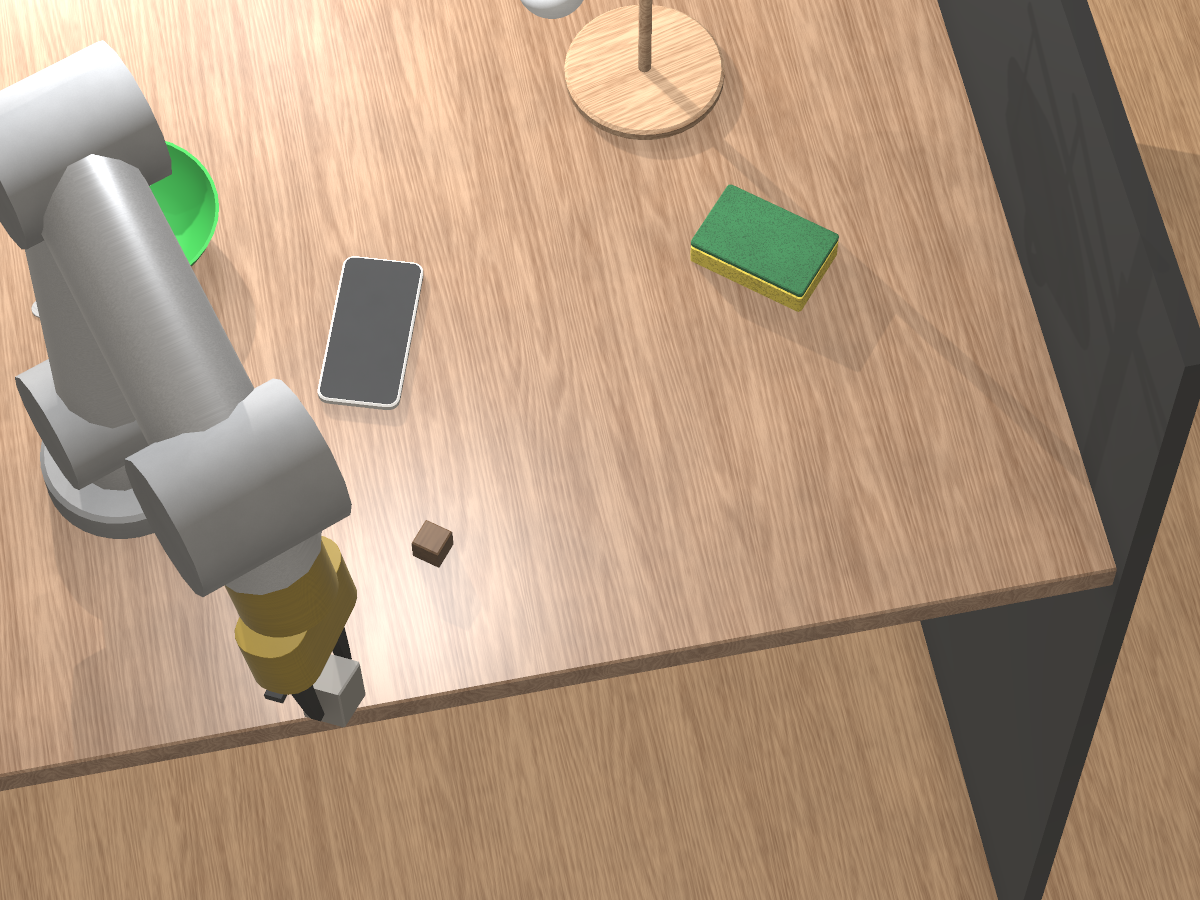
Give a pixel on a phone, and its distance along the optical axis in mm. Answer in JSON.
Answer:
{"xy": [370, 333], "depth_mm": 2731}

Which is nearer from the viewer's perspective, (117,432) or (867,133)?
(117,432)

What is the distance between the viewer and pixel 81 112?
213.7 cm

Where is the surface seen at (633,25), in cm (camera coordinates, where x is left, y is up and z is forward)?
(-3.0, 38.0, 288.1)

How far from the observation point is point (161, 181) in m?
2.799

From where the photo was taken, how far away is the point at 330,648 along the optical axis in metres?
2.241

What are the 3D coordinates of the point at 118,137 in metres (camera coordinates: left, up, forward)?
(0.321, 0.208, 2.145)

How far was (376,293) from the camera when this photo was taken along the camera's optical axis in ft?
9.024

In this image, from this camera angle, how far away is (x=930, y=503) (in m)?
2.658

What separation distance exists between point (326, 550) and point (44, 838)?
1.291 meters

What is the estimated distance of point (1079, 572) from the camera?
262.6 cm

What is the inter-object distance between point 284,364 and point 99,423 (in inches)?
9.63

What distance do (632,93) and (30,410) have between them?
2.038 feet

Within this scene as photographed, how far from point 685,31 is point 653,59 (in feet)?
0.138

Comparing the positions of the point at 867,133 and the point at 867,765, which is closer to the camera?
the point at 867,133

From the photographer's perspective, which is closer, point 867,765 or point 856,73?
point 856,73

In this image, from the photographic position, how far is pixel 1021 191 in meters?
2.722

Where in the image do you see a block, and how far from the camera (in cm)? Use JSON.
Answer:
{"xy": [339, 690], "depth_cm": 229.7}

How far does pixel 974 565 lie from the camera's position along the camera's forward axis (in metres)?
2.630
